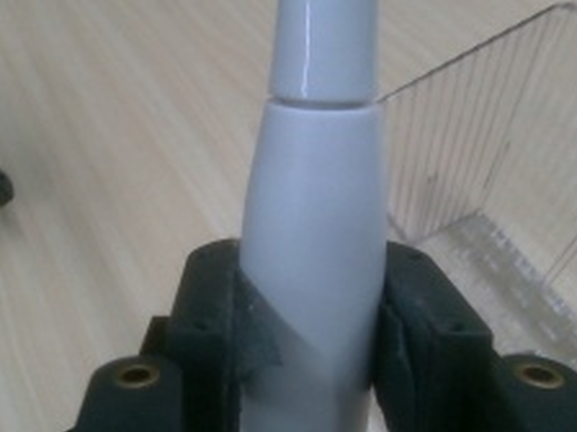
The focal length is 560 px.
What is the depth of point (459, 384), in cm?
7.3
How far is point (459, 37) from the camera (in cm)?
35.4
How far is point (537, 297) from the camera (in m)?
0.259
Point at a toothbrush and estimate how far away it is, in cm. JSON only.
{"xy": [315, 199], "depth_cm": 8.0}
